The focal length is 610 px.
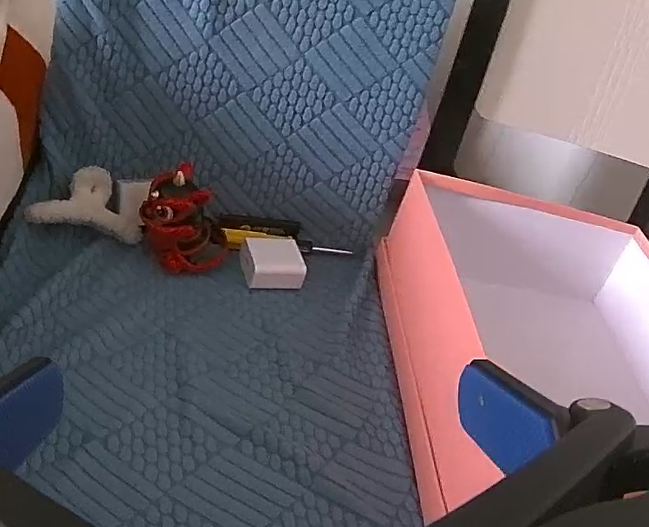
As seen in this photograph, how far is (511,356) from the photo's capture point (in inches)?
23.67

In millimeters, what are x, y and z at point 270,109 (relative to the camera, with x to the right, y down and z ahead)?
(-50, -145, 565)

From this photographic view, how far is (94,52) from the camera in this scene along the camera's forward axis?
515mm

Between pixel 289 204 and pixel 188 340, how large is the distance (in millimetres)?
189

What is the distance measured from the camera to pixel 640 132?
63.1 centimetres

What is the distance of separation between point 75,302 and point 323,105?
0.289 meters

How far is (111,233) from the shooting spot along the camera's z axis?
0.560 m

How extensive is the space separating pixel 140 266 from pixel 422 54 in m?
0.328

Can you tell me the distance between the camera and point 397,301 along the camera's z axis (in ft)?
1.874

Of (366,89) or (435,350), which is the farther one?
(366,89)

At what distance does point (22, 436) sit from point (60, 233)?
0.469 m

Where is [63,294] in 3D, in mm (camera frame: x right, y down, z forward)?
(-219, 29, 487)

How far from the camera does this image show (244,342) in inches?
20.21

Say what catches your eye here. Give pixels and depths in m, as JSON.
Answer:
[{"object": "blue mat", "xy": [197, 379], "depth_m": 0.467}, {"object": "white charger cube", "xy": [275, 267], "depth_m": 0.570}, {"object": "yellow-handled screwdriver", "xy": [238, 238], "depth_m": 0.600}, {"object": "white fuzzy hair clip", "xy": [82, 203], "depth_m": 0.534}, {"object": "empty pink box", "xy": [407, 281], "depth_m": 0.560}]

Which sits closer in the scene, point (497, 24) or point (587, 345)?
point (497, 24)

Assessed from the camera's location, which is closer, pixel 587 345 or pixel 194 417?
pixel 194 417

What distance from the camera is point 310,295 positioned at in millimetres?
586

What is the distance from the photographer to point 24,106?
508 mm
